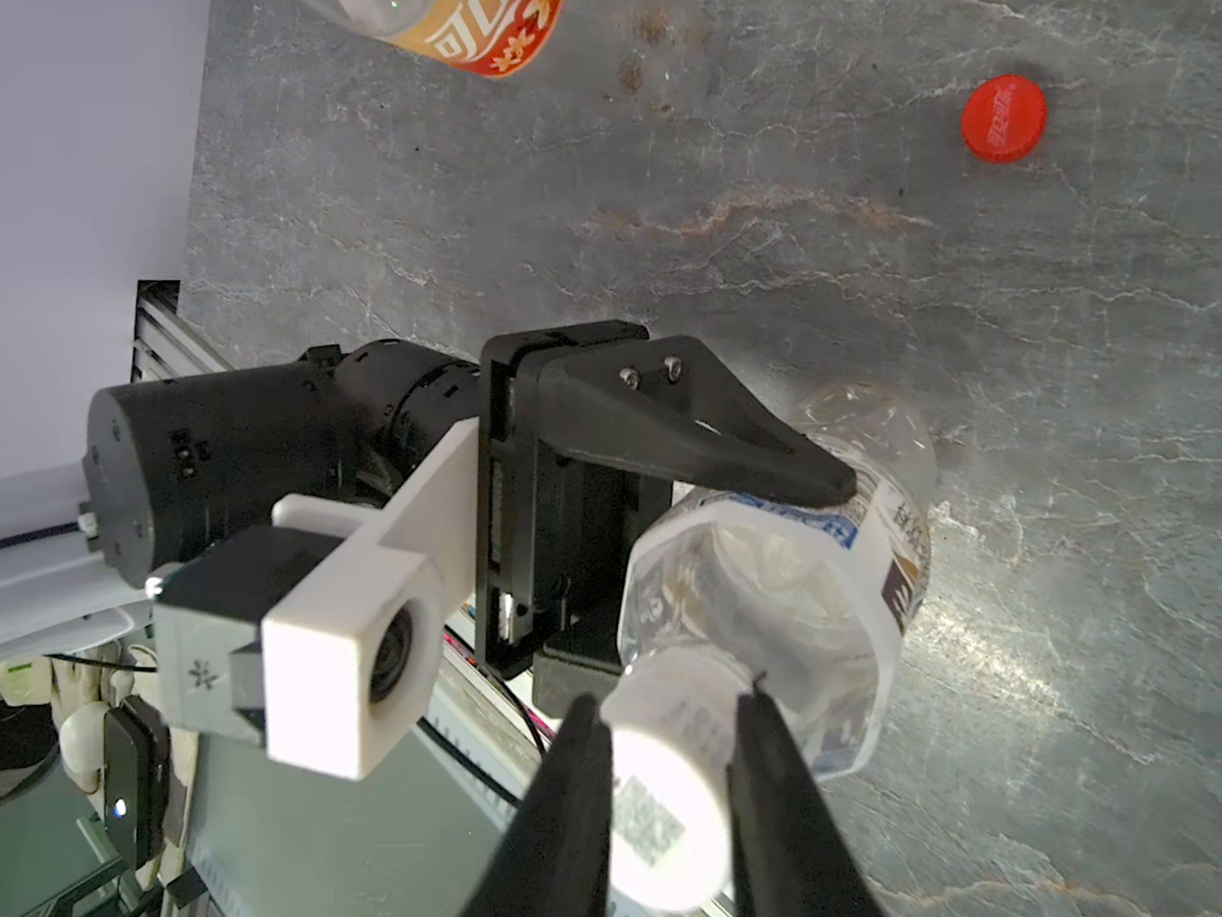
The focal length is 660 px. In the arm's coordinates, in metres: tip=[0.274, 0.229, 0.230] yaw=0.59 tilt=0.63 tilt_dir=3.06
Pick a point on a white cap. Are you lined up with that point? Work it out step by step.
White cap: pixel (669, 712)
Going straight down, the gripper lands at: (697, 707)
Gap right in the image: about -0.002 m
Gap up in the image: about 0.001 m
Image right, in the arm's axes = (cos(yaw), sin(yaw)) = (cos(0.59), sin(0.59)) = (0.831, 0.556)
Image up, in the arm's axes = (-sin(yaw), cos(yaw)) = (-0.556, 0.831)
Move = gap right * image right + gap up * image up = -0.002 * (0.831, 0.556) + 0.001 * (-0.556, 0.831) = (-0.002, 0.000) m
New position = tip + move = (0.274, 0.229) + (-0.002, 0.000) = (0.272, 0.229) m
Length of the move = sqrt((-0.002)^2 + 0.000^2) = 0.002 m
Lined up (within 0.02 m)? 0.002 < 0.02, so yes
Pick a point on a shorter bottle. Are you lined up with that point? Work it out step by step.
Shorter bottle: pixel (827, 601)
Going straight down, the gripper lands at: (697, 707)
Gap right in the image: about 0.007 m
Gap up in the image: about 0.000 m
Image right, in the arm's axes = (cos(yaw), sin(yaw)) = (cos(0.59), sin(0.59)) = (0.831, 0.556)
Image up, in the arm's axes = (-sin(yaw), cos(yaw)) = (-0.556, 0.831)
Move = gap right * image right + gap up * image up = 0.007 * (0.831, 0.556) + 0.000 * (-0.556, 0.831) = (0.006, 0.004) m
New position = tip + move = (0.274, 0.229) + (0.006, 0.004) = (0.280, 0.233) m
Length of the move = sqrt(0.006^2 + 0.004^2) = 0.007 m
Lined up (within 0.02 m)? 0.007 < 0.02, so yes
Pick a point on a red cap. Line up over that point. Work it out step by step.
Red cap: pixel (1004, 116)
Going straight down, the gripper lands at: (697, 707)
Gap right in the image: about 0.026 m
Gap up in the image: about 0.123 m
Image right, in the arm's axes = (cos(yaw), sin(yaw)) = (cos(0.59), sin(0.59)) = (0.831, 0.556)
Image up, in the arm's axes = (-sin(yaw), cos(yaw)) = (-0.556, 0.831)
Move = gap right * image right + gap up * image up = 0.026 * (0.831, 0.556) + 0.123 * (-0.556, 0.831) = (-0.047, 0.117) m
New position = tip + move = (0.274, 0.229) + (-0.047, 0.117) = (0.227, 0.346) m
Length of the move = sqrt((-0.047)^2 + 0.117^2) = 0.126 m
Lined up before the move (within 0.02 m)? 0.126 >= 0.02, so no
